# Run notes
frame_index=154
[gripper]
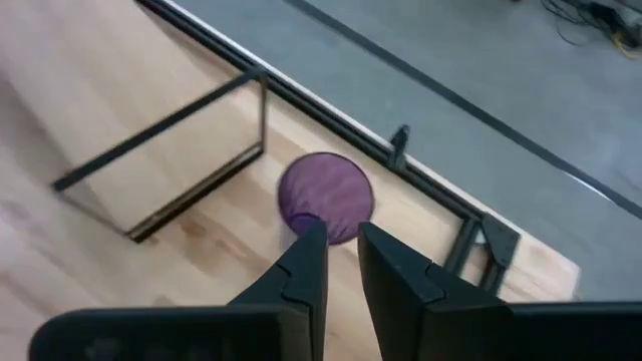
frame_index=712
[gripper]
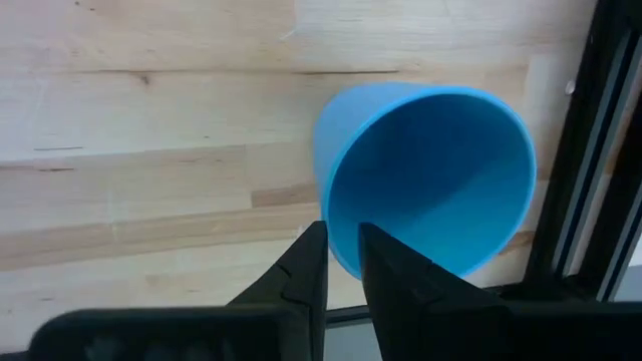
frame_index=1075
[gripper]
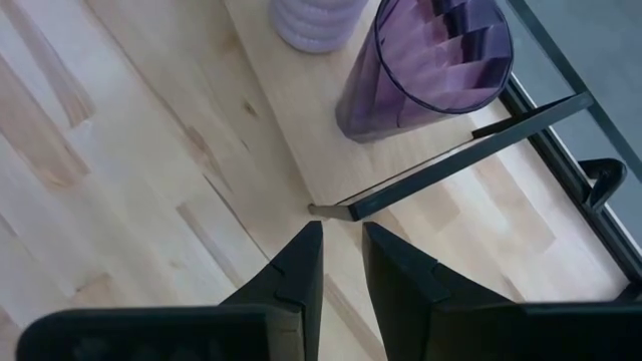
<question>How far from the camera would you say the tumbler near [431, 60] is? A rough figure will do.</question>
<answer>25 centimetres.</answer>
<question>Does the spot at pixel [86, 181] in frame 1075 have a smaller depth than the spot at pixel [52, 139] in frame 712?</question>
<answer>No.</answer>
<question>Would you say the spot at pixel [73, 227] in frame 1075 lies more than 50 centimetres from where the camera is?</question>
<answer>No.</answer>
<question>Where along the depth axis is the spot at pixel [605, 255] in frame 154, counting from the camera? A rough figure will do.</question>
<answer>162 centimetres.</answer>
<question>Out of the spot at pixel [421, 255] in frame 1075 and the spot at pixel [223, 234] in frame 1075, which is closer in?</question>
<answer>The spot at pixel [421, 255] in frame 1075.</answer>
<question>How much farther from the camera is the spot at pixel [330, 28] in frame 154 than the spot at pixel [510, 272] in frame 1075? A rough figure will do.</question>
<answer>150 centimetres.</answer>
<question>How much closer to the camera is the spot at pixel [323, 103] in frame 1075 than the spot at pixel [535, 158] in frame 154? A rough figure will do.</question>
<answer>146 centimetres.</answer>
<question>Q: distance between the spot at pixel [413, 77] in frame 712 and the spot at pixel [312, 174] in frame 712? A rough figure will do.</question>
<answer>9 centimetres.</answer>
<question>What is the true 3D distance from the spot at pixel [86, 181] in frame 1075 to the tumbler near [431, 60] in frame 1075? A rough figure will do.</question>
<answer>35 centimetres.</answer>
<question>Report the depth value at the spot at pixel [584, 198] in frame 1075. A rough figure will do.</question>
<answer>43 centimetres.</answer>
